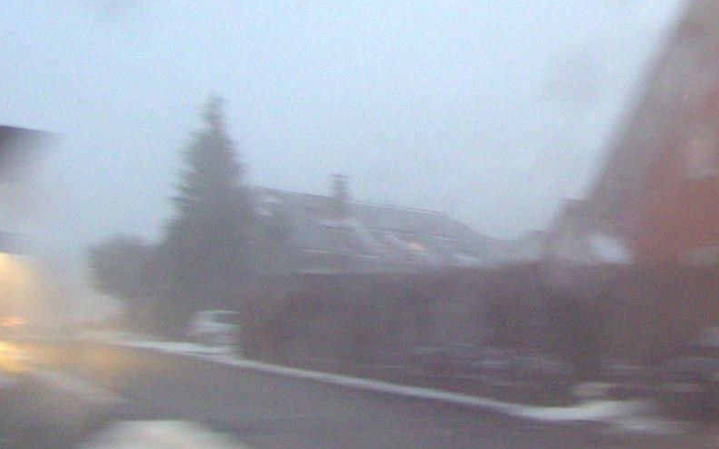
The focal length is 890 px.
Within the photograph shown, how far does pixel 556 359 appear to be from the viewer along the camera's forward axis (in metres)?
13.5

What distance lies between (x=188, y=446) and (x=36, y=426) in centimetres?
203

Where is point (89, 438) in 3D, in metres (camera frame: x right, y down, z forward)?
(-2.55, 1.98, 8.76)

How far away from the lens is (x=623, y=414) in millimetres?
12020

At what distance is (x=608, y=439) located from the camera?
995cm

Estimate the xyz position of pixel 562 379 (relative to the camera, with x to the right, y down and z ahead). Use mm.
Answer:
(3142, 2305, 13380)

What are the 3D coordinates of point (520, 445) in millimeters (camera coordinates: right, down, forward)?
(1798, 2373, 9651)

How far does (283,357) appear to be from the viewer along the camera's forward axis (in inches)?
943

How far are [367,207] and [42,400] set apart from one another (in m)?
10.4

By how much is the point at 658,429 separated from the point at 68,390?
8.92 m

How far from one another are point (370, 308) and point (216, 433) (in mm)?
10069

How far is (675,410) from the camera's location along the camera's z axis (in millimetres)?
11888

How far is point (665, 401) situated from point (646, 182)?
11.3 meters

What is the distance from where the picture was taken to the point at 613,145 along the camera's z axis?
73.6ft

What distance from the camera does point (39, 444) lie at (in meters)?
8.34

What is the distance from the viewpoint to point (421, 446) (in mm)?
9080

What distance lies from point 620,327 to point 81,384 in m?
8.53

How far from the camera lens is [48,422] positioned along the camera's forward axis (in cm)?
1001
